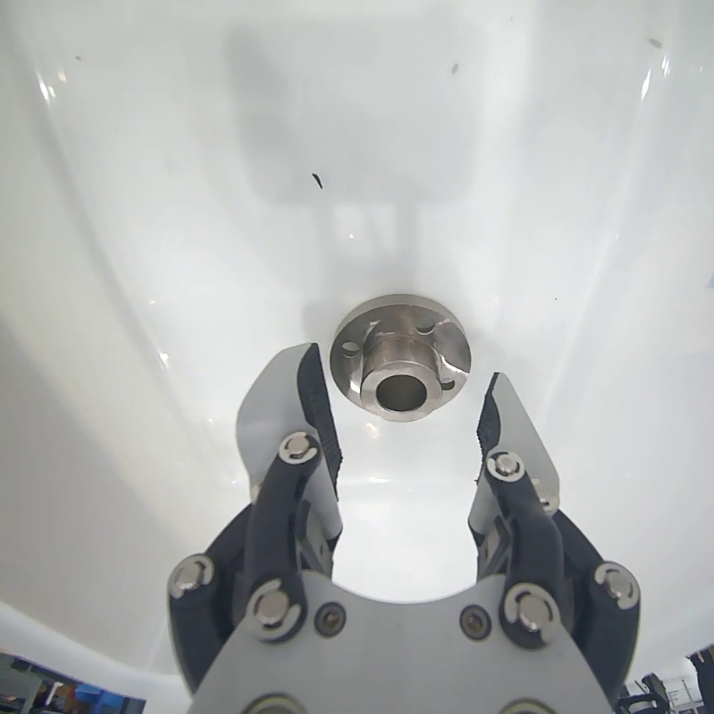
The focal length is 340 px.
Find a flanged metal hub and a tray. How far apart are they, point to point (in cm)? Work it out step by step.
Flanged metal hub: at (401, 359), depth ≈ 12.3 cm
Tray: at (169, 214), depth ≈ 10.6 cm
Gap in the image plane ≈ 8.8 cm
Depth gap = 12.3 - 10.6 = 1.7 cm
Straight-line distance = √(gap in the image plane² + depth gap²) = √(8.8² + 1.7²) = 9.0 cm
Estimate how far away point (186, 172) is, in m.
0.099
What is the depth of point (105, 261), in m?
0.114
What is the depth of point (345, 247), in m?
0.116
